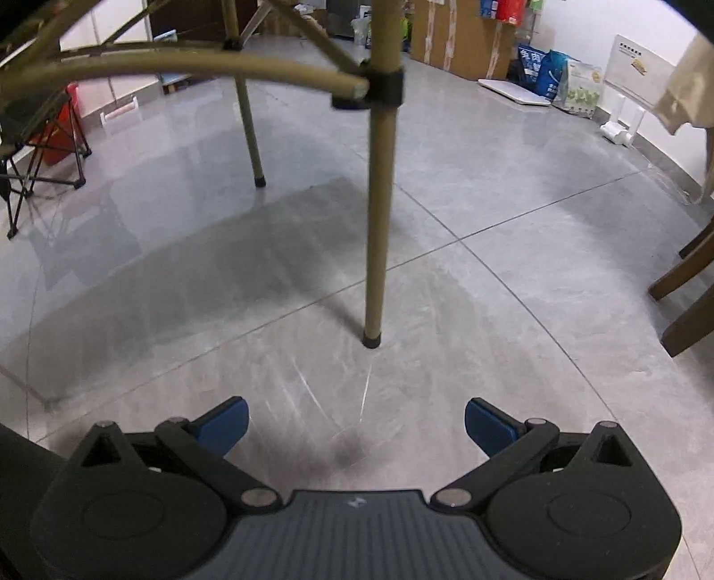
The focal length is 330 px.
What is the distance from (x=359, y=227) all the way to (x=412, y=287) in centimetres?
15.2

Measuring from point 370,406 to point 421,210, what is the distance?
0.380 m

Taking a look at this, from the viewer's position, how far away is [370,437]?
0.354 metres

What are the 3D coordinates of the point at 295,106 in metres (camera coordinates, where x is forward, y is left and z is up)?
(0.893, 0.205, 0.700)

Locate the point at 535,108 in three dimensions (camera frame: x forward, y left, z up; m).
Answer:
(1.111, -0.796, 0.970)

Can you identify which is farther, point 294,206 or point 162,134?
point 162,134

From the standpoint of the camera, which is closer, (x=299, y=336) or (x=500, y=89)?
(x=299, y=336)

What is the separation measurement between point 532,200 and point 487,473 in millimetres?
740

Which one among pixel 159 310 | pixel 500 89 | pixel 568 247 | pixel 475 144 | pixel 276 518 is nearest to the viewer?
pixel 276 518

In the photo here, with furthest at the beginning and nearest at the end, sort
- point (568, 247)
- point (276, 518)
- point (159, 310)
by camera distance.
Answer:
point (568, 247), point (159, 310), point (276, 518)

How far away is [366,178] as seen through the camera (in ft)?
2.078

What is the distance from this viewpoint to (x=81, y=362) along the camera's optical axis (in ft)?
1.247

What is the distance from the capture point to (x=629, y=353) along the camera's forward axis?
421mm

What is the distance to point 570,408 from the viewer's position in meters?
0.372

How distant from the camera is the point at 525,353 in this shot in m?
0.418

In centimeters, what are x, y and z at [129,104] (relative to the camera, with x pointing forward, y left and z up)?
(103.3, 110.0, 104.4)

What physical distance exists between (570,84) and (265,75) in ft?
5.718

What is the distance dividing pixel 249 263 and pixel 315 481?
0.336 meters

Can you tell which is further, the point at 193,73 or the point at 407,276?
the point at 407,276

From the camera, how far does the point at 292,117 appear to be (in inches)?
32.71

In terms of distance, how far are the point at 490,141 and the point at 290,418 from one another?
888 mm

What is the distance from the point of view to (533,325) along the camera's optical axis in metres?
0.445

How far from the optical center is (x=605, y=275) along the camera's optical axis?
1.701ft
